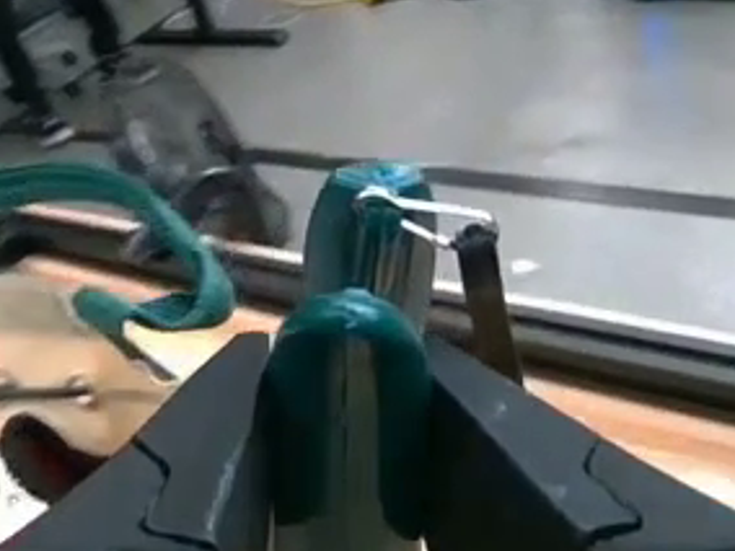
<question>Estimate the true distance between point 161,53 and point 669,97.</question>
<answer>1.87 metres.</answer>
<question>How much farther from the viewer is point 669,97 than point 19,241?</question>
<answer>1.73 metres.</answer>
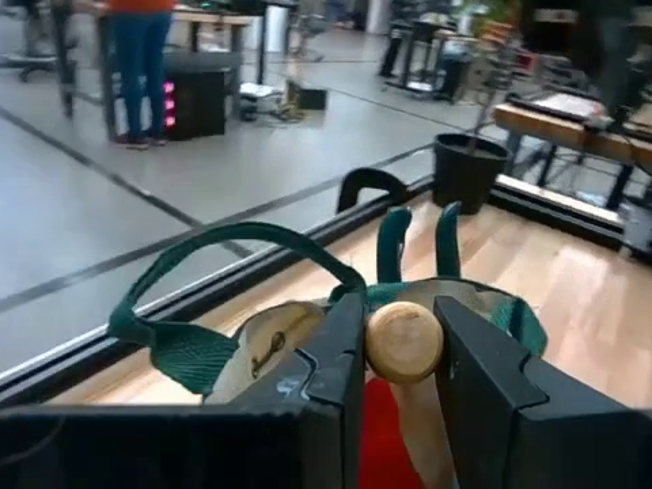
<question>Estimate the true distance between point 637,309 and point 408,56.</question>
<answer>5.72 metres.</answer>
